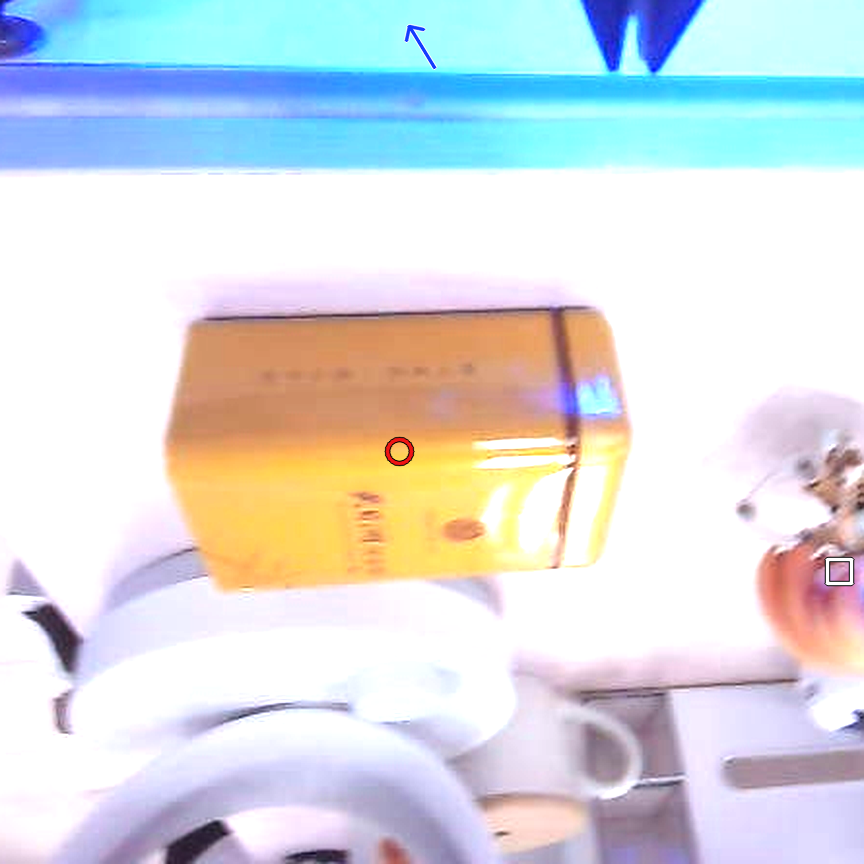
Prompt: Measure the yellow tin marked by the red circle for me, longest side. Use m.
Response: 0.132 m

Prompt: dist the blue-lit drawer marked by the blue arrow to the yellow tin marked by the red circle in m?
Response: 0.153 m

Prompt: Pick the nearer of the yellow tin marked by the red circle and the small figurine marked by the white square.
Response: the yellow tin

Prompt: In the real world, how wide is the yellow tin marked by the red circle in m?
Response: 0.089 m

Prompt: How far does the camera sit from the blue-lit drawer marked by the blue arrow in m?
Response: 0.305 m

